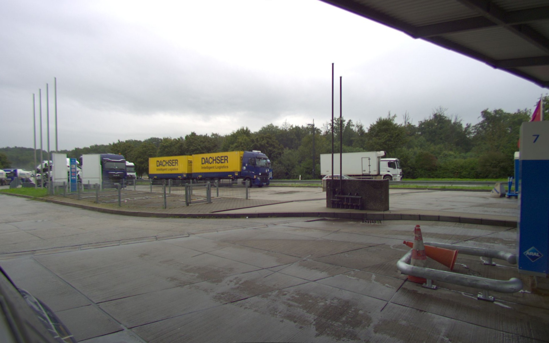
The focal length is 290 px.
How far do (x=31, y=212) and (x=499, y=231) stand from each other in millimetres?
16544

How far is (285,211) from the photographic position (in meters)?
9.90

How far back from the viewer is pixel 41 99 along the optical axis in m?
28.4

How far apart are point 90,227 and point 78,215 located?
3619 mm

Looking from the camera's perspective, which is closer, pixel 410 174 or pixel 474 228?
pixel 474 228

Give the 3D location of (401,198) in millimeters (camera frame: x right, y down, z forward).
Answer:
(7307, 1532, 15861)

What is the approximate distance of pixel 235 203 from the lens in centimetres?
1296

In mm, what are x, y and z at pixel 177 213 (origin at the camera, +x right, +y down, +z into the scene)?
(-3265, 1476, 9987)

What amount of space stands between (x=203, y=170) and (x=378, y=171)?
71.3ft

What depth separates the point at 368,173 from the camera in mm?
35895

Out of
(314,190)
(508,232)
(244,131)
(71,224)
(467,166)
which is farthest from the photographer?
(244,131)

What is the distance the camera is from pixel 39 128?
28211 mm

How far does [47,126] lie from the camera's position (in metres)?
26.8

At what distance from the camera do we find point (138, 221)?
9.43 m

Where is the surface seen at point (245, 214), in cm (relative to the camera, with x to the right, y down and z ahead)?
(-82, 144, 954)

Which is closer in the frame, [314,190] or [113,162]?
[314,190]

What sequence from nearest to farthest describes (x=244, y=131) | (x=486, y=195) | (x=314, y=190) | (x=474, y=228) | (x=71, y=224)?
(x=474, y=228) → (x=71, y=224) → (x=486, y=195) → (x=314, y=190) → (x=244, y=131)

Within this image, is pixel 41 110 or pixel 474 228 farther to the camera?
pixel 41 110

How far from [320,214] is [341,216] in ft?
2.33

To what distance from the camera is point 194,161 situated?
35698mm

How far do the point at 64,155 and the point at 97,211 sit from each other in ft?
42.9

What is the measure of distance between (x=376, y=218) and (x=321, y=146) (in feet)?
131

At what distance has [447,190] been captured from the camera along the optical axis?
22451mm
